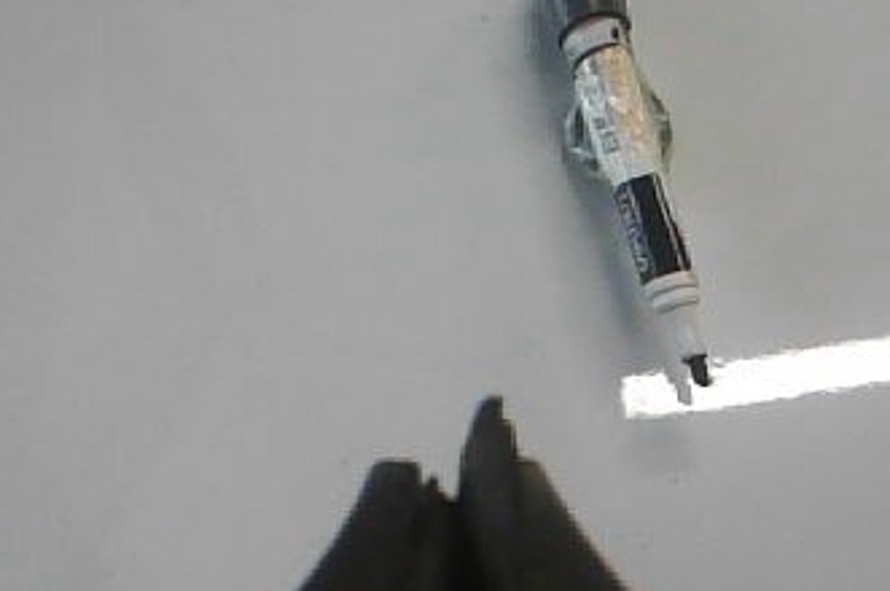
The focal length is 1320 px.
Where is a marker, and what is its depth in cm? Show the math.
Position in the image: (617, 124)
Edges: (585, 163), (665, 148)
Apparent size = √((665 − 585)² + (163 − 148)²) = 81 px
Physical size ≈ 2.3 cm
Depth = focal length × physical size ÷ apparent size = 1320 × 2.3 ÷ 81 = 37.5 cm
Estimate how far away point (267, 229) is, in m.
0.389
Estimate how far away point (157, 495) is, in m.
0.376
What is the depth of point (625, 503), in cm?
36.4
